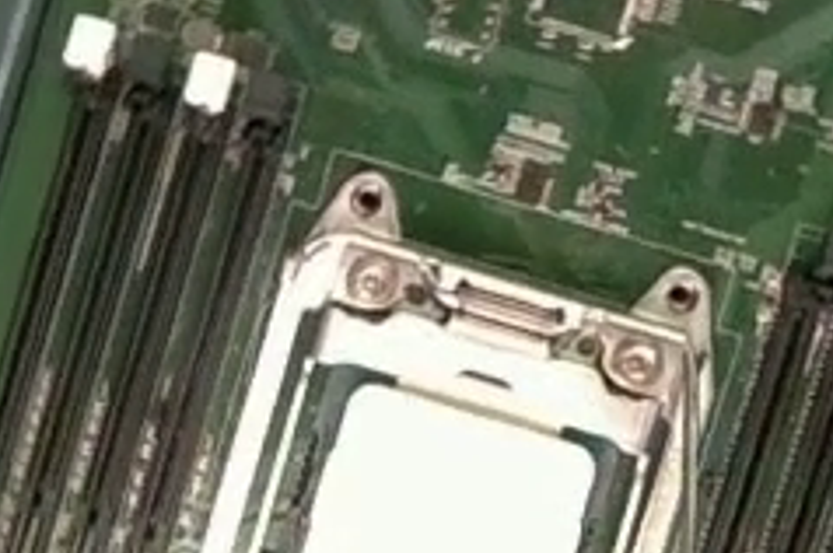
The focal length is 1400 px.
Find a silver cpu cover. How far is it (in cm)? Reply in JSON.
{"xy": [467, 439], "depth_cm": 23.0}
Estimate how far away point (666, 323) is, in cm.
23.5
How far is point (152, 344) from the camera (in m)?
0.238
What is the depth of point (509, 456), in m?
0.229
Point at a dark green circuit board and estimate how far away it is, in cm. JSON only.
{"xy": [589, 110], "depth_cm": 23.6}
